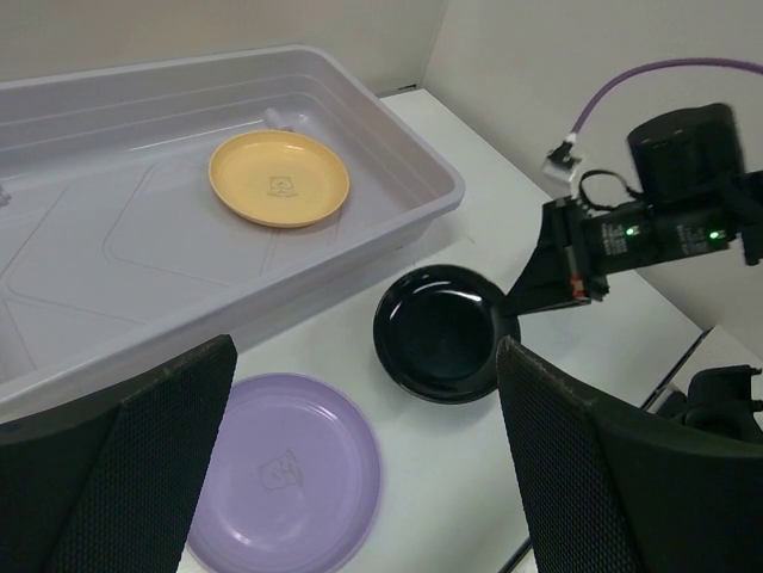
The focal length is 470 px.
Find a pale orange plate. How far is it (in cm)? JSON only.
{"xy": [281, 179], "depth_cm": 69.5}
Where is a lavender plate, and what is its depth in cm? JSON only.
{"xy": [292, 484], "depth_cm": 45.4}
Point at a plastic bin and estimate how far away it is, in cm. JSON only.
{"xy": [128, 265], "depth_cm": 55.1}
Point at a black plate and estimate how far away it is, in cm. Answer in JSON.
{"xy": [441, 327], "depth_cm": 50.8}
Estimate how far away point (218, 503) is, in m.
0.426
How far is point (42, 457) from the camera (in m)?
0.066
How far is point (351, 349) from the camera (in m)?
0.563
